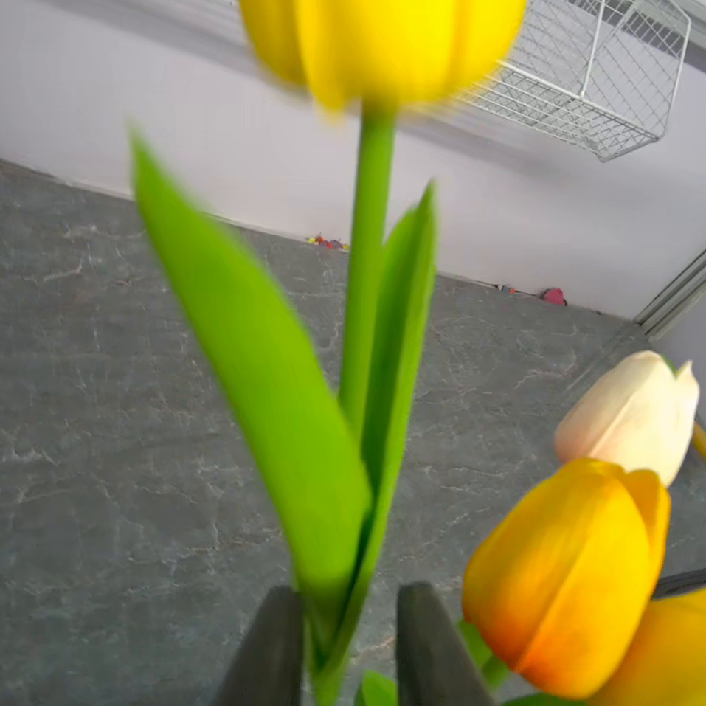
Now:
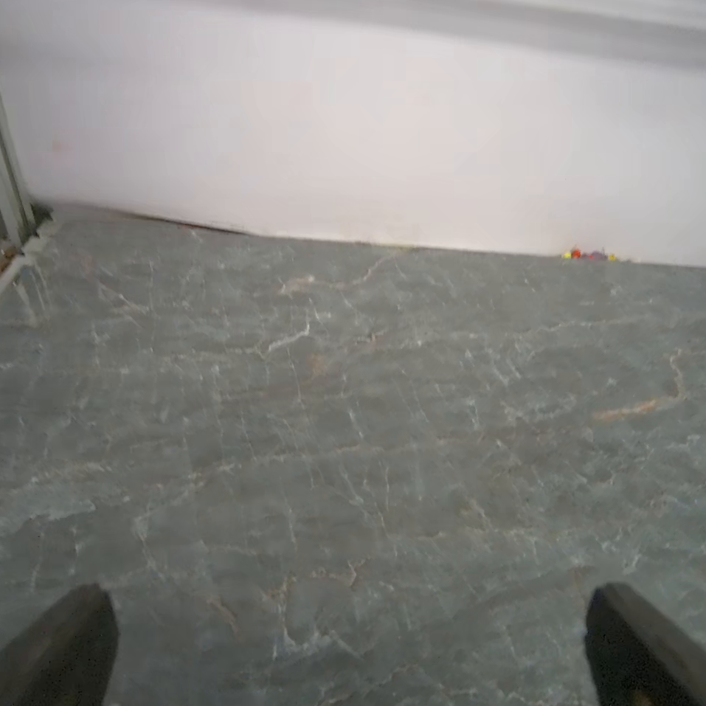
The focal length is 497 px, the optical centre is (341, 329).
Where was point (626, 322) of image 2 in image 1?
[321, 295]
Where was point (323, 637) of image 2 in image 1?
[37, 454]
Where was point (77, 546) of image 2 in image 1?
out of view
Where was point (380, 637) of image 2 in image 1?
[73, 457]
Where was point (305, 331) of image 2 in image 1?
[77, 269]
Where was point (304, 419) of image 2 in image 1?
[59, 332]
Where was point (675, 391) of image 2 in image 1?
[326, 344]
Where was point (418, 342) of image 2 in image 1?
[164, 289]
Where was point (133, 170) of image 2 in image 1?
out of view
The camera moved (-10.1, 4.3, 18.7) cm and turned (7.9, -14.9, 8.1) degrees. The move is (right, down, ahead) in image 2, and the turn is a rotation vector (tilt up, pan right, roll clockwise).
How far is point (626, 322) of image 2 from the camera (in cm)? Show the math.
Same point in image 1: (321, 295)
Lens distortion: small
With the camera's turn undone = (321, 295) rotated by (-7.9, 14.9, -8.1) degrees = (452, 358)
Disparity in x = 452 - 626 = -174 px
Pixels from centre = 452 - 341 = 111 px
Depth = (focal length × move right - pixels from centre × move ahead) / disparity = (497 × (-10.1) - 111 × 18.7) / (-174) = (-5019.7 - 2075.7) / (-174) = -7095.4 / (-174) = 40.8 cm
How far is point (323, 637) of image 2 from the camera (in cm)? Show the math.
Same point in image 1: (37, 454)
Lens distortion: small, but non-square pixels can throw off triangulation
Depth ≈ 21.0 cm
